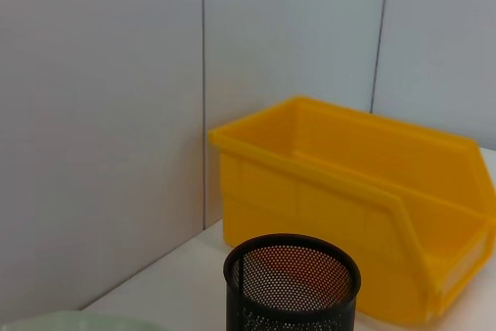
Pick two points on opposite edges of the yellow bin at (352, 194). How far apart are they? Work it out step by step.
Physical span ≈ 23.7 cm
Edges: (220, 177), (492, 246)
Span in the image = √((492 - 220)² + (246 - 177)²) = 281 px
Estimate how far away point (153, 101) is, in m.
0.50
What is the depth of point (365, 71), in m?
0.85
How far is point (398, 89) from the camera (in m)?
0.85
